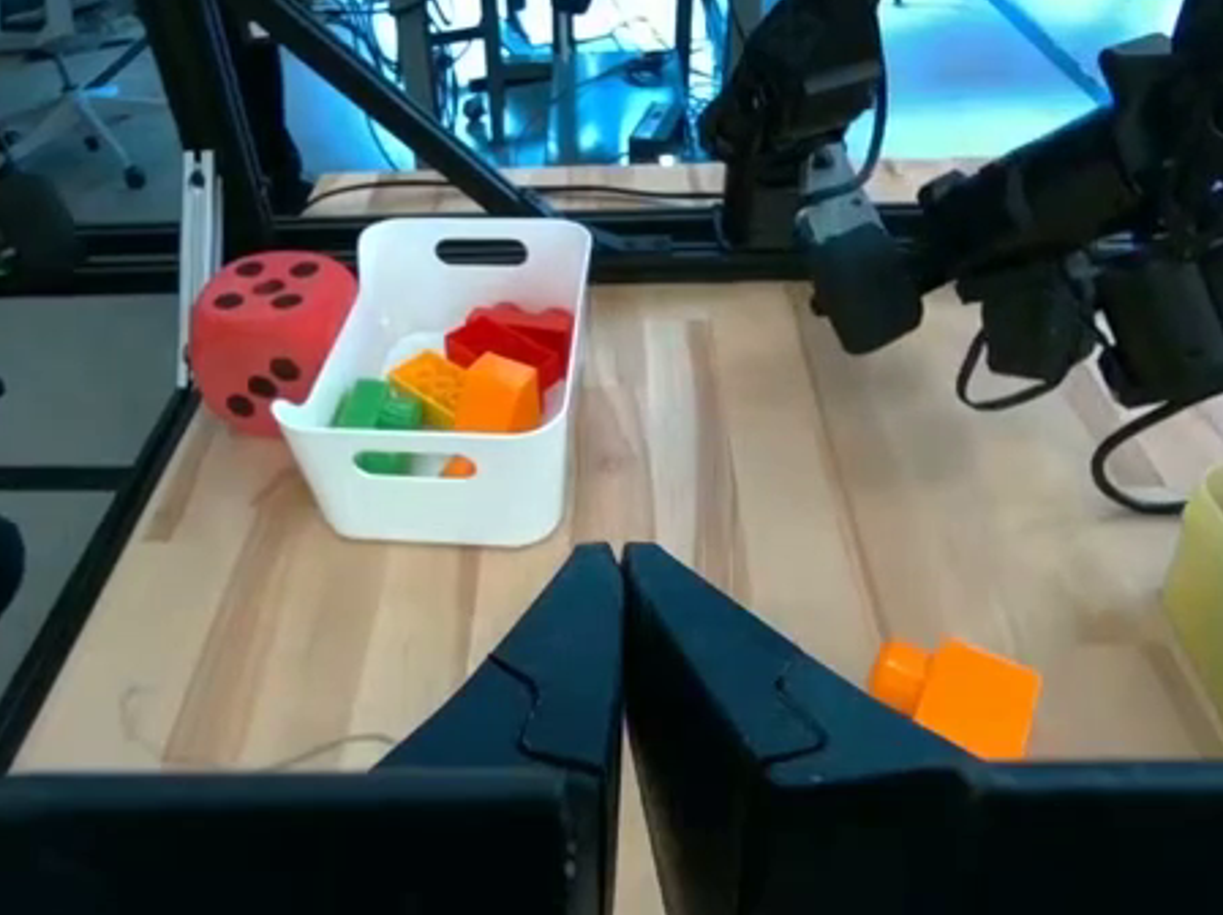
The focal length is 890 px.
Prompt: Return the name of the smaller real object: the white plastic bin seen at (502, 505) or the red die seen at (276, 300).
Response: the red die

Prompt: In terms of the image's left and right, which way does the orange block seen at (962, 690) go to reach the white plastic bin seen at (502, 505)?
Response: left

Prompt: Horizontally in the photo, is the path from the white plastic bin seen at (502, 505) to the red die to the right or to the left?
Response: left

Prompt: Which direction in the image, down or up, should the white plastic bin seen at (502, 505) be moved toward the red die?
Response: up

Prompt: On screen, relative to the orange block seen at (962, 690), is the white plastic bin seen at (502, 505) up or down?
Response: up

